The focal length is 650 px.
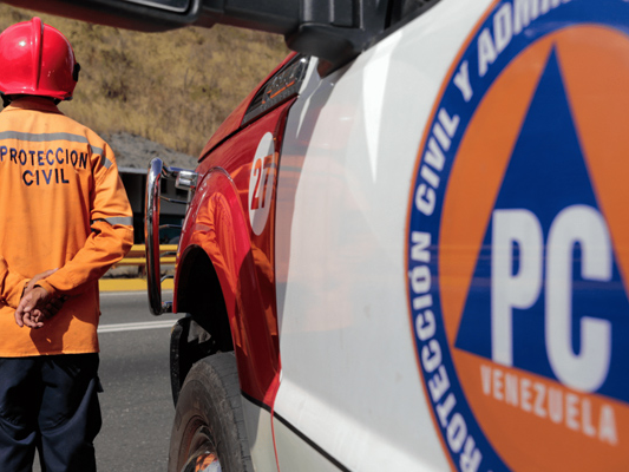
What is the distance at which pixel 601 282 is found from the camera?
615mm

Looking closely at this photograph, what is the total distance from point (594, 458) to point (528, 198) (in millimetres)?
265

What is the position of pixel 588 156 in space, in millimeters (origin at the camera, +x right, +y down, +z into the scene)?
(264, -77, 637)

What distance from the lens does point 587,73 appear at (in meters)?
0.65

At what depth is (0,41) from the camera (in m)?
2.13

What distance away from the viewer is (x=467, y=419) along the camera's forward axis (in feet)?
2.56

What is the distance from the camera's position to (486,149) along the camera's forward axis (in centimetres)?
76

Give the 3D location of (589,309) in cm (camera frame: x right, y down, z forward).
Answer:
(26, 7, 63)

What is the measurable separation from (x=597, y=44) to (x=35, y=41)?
191 centimetres

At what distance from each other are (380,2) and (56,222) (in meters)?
1.45

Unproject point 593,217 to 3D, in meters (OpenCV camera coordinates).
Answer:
(0.26, -0.02, 0.62)

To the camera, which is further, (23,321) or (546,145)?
(23,321)

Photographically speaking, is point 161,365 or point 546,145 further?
point 161,365

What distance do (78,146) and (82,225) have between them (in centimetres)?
27

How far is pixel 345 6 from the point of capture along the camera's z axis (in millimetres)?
1113

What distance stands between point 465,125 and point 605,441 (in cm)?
39

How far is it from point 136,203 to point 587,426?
2036cm

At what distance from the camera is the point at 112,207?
2.20m

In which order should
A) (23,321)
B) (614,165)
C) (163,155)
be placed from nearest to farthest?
(614,165) → (23,321) → (163,155)

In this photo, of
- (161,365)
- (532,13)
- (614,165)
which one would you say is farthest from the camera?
(161,365)

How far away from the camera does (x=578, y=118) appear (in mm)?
652

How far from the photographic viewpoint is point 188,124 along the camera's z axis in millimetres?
27198
